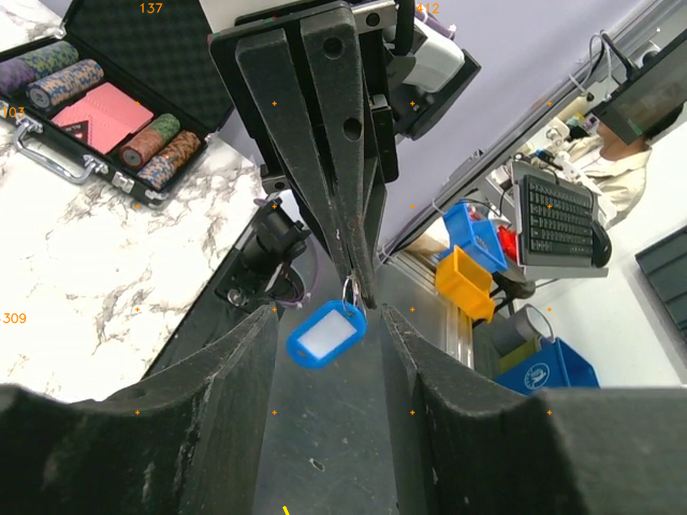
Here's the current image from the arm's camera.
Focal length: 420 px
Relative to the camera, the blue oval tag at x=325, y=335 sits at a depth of 7.1 in.
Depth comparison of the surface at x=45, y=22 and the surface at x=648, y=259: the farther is the surface at x=648, y=259.
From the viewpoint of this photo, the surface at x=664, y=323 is 86.2 in away.
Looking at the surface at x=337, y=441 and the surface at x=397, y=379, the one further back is the surface at x=337, y=441.
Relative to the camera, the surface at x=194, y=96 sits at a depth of 30.5 in.
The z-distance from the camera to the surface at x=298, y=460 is 22.4 in.
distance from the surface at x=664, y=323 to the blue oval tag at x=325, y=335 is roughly 103.7 in
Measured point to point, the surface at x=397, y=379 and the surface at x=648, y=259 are 115.5 in apart.
